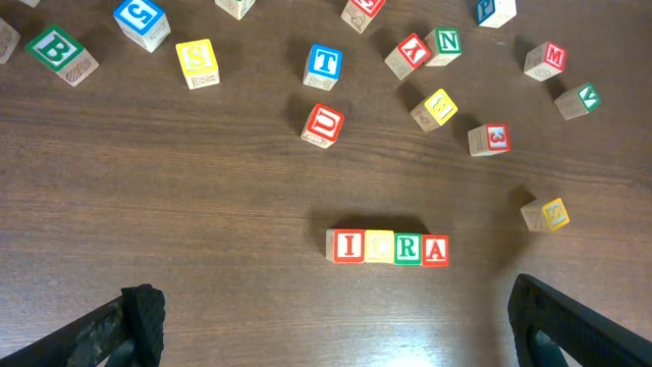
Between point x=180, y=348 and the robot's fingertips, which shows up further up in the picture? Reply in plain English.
The robot's fingertips are further up in the picture.
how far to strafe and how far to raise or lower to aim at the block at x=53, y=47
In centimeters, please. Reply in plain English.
22.1cm left and 5.5cm up, roughly.
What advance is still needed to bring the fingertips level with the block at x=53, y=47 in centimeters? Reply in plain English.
21.6cm along the approach axis.
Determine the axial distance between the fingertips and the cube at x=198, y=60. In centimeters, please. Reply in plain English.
That'd be 24.1cm.
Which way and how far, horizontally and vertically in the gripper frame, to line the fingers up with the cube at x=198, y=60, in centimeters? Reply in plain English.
You'd move 11.4cm left and 4.2cm up.
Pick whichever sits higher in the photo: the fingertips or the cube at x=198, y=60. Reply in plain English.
In the photo, the cube at x=198, y=60 appears higher than the fingertips.
